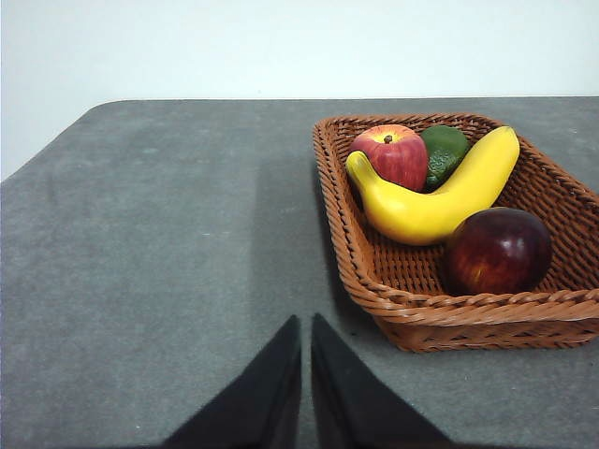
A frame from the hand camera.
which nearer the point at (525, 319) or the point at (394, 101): the point at (525, 319)
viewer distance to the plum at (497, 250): 25 cm
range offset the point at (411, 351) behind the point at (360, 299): 4 cm
